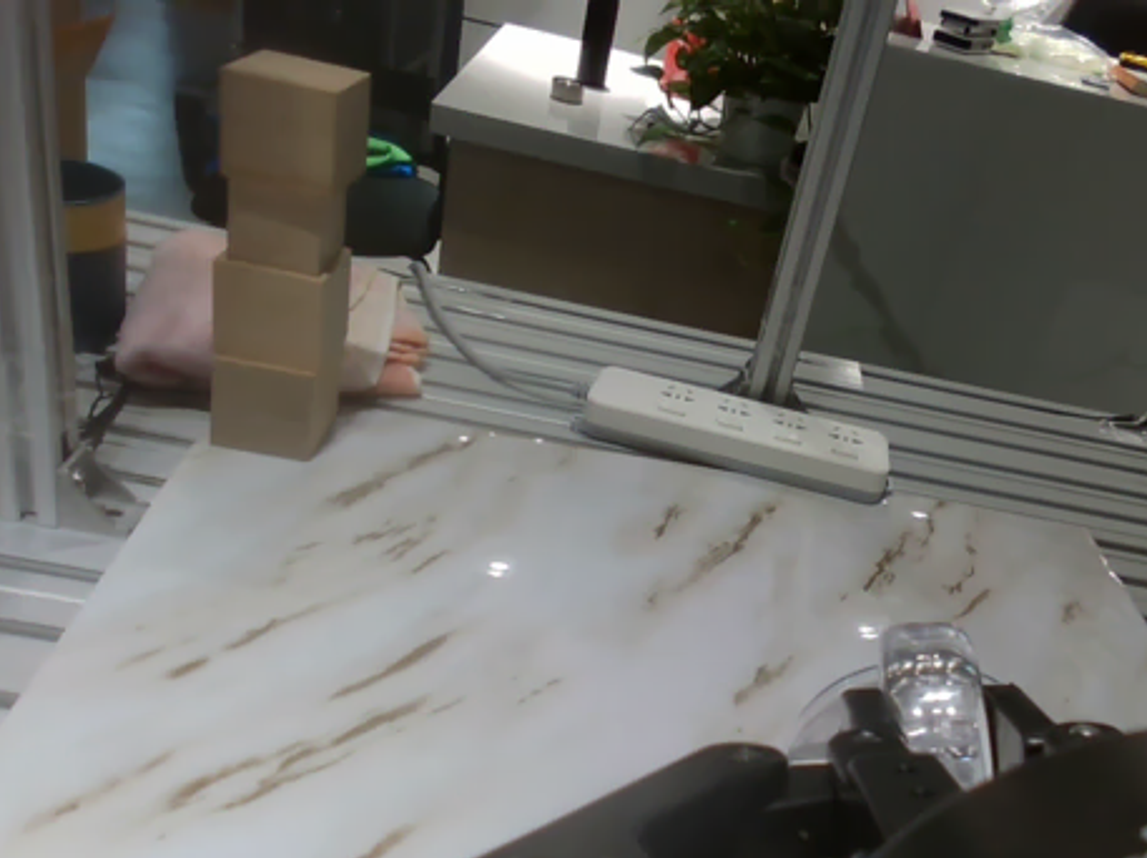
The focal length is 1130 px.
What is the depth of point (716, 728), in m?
0.571
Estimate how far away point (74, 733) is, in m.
0.482
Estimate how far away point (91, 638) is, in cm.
53.1
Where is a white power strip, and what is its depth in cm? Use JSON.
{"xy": [646, 412], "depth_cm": 80.5}
